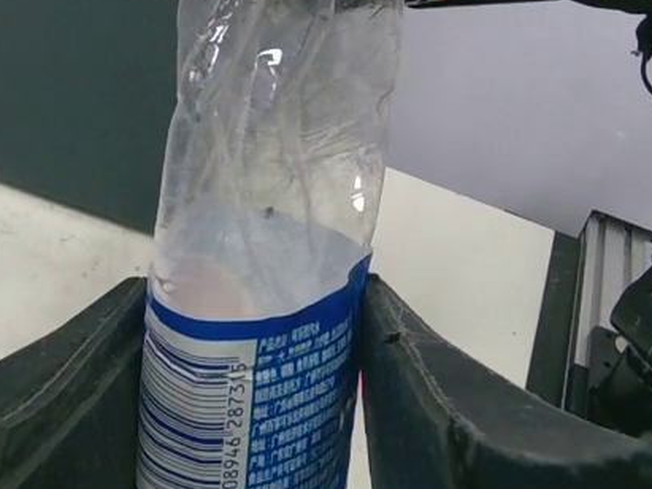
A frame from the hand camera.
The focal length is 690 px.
which is deeper the surface at <510, 311> or the surface at <72, 94> -> the surface at <510, 311>
What's the depth of the surface at <473, 8> in this frame? -> 29.1 in
How far away does the surface at <419, 169> sit from the point where this was shot? -> 34.1 in
